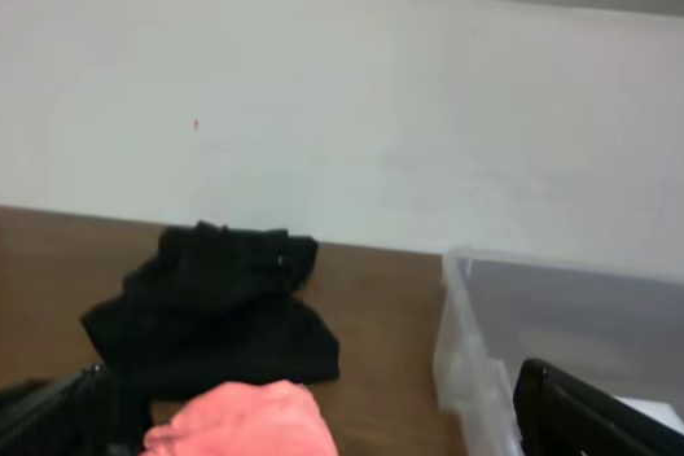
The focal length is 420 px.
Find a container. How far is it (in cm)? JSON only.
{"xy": [621, 325], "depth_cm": 43.4}
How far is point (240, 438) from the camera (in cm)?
30.7
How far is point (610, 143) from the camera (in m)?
0.565
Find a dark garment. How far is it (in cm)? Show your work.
Pixel: (204, 325)
Endpoints: (85, 325), (293, 297)
Apparent size = √((293 − 85)² + (325 − 297)²) = 210 px
Actual size ≈ 21.1 cm
Distance = focal length × actual size / apparent size = 420 × 21.1 / 210 = 42.2 cm
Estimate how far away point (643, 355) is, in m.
0.449
